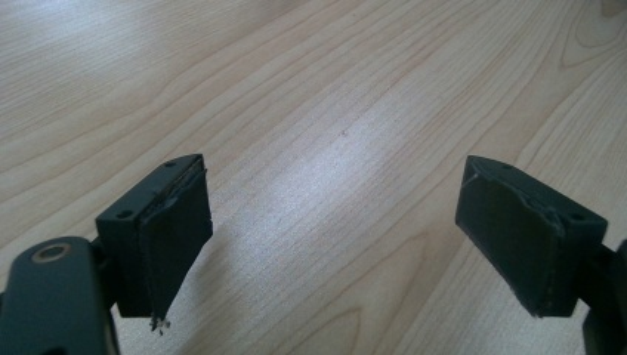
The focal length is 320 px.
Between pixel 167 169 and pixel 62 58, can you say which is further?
pixel 62 58

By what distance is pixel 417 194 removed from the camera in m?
0.135

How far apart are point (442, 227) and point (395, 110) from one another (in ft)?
0.196

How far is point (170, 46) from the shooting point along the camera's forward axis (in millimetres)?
160

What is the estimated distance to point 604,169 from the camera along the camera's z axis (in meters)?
0.151

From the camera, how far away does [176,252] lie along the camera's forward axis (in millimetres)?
79

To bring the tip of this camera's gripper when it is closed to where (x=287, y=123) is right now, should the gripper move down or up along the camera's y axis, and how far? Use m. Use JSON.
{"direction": "up", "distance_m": 0.020}

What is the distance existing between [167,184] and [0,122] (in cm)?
10.9

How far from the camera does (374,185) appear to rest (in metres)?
0.134

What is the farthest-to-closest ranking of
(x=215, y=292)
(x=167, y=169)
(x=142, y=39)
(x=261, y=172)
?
(x=142, y=39), (x=261, y=172), (x=215, y=292), (x=167, y=169)

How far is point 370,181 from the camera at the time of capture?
135 millimetres

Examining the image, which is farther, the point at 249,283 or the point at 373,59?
the point at 373,59

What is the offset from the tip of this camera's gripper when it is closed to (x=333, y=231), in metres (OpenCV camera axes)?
(0.003, 0.025, 0.016)

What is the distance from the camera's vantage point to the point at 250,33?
0.556ft

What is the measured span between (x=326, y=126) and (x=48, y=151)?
0.373ft

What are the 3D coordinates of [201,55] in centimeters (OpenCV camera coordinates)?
(-5.6, -6.1, 15.9)

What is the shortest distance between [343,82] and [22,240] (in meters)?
0.144

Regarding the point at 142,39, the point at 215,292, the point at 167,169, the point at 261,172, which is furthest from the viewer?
the point at 142,39

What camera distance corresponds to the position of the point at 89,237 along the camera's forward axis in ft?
0.371

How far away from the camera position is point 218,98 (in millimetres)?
147

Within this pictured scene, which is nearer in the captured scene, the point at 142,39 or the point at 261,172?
the point at 261,172

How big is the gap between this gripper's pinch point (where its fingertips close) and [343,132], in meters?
0.042

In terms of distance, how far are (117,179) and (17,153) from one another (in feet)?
0.136

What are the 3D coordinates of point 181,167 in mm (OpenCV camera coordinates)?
(-36, -3, 86)

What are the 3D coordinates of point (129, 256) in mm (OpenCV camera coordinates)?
(-38, 16, 66)

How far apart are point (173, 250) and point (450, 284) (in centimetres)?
9.6

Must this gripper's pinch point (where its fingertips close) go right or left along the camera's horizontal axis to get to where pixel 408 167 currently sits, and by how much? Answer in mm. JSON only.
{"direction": "right", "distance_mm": 37}
